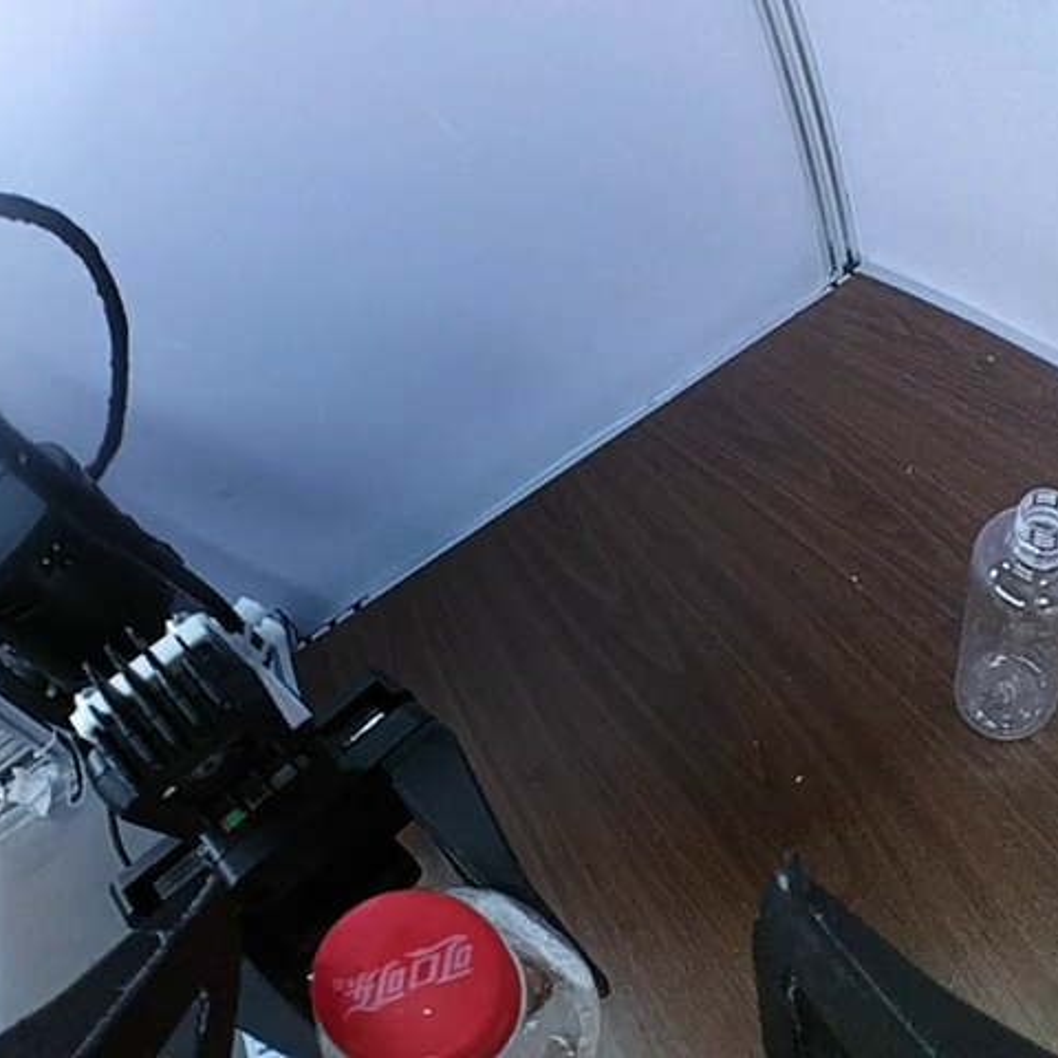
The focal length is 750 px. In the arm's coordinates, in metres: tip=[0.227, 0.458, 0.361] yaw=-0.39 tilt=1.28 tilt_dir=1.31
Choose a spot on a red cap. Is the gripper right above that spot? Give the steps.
Red cap: at (417, 979)
Going straight down, the gripper lands at: (510, 933)
Error right in the image ≈ -0.013 m
Error up in the image ≈ -0.006 m
Image right, in the arm's axes = (cos(yaw), sin(yaw)) = (cos(-0.39), sin(-0.39)) = (0.925, -0.380)
Image up, in the arm's axes = (-sin(yaw), cos(yaw)) = (0.380, 0.925)
Move = error right · image right + error up · image up = -0.013 · (0.925, -0.380) + (-0.006) · (0.380, 0.925) = (-0.014, -0.001) m
Target = tip + move = (0.227, 0.458) + (-0.014, -0.001) = (0.213, 0.457) m
Length of the move = √((-0.014)² + (-0.001)²) = 0.014 m
Lined up (within 0.02 m)? 0.014 < 0.02, so yes
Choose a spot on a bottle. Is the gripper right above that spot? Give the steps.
Bottle: at (1034, 571)
Going straight down, the gripper lands at: (510, 933)
Error right in the image ≈ 0.180 m
Error up in the image ≈ 0.154 m
Image right, in the arm's axes = (cos(yaw), sin(yaw)) = (cos(-0.39), sin(-0.39)) = (0.925, -0.380)
Image up, in the arm's axes = (-sin(yaw), cos(yaw)) = (0.380, 0.925)
Move = error right · image right + error up · image up = 0.180 · (0.925, -0.380) + 0.154 · (0.380, 0.925) = (0.225, 0.074) m
Target = tip + move = (0.227, 0.458) + (0.225, 0.074) = (0.452, 0.532) m
Length of the move = √(0.225² + 0.074²) = 0.237 m
Lined up (within 0.02 m)? 0.237 ≥ 0.02, so no
